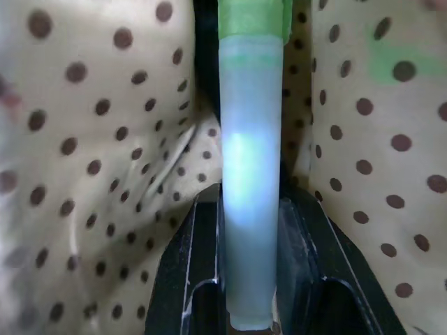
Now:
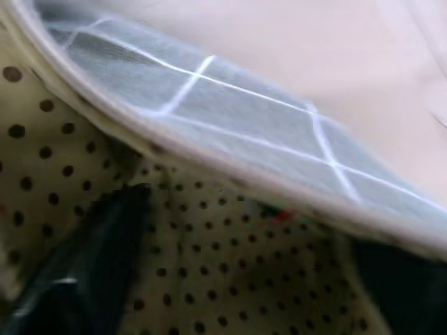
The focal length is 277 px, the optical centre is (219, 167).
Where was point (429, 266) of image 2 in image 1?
on the gripper
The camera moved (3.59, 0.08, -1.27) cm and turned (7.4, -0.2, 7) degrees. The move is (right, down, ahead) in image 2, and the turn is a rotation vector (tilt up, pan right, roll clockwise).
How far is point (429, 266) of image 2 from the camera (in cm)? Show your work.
In image 1: it moves with the camera, so can't triangulate
Depth ≈ 6.0 cm
